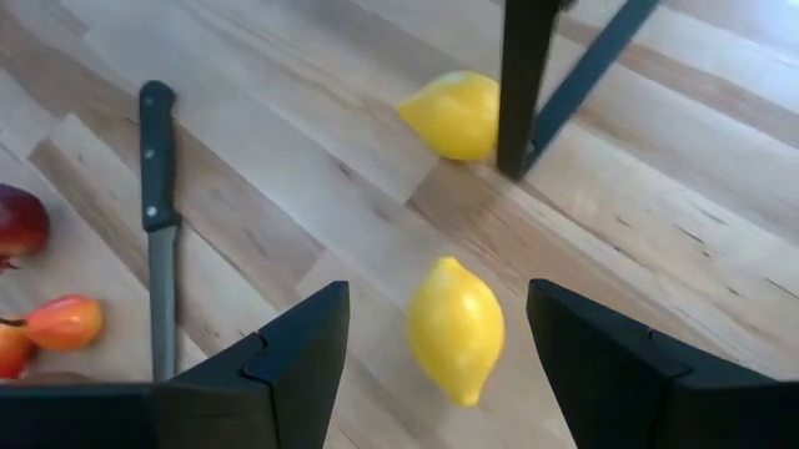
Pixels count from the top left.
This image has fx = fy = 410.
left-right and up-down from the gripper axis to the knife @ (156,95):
Left by 178 millimetres, then up by 43 millimetres.
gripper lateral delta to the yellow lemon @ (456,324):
Right by 9 millimetres.
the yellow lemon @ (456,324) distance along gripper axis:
49 millimetres.
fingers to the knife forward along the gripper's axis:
183 millimetres.
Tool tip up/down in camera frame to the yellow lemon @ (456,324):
Down.
